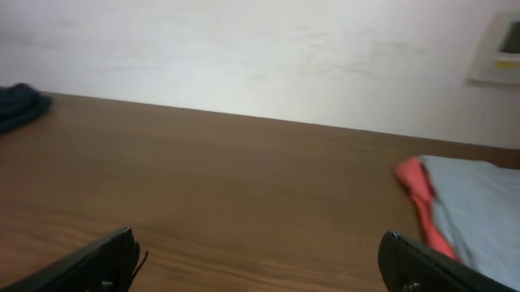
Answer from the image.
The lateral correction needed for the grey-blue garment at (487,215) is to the right.
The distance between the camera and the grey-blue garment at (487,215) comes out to 34 cm.
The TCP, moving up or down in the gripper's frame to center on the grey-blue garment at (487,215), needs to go 15 cm down.
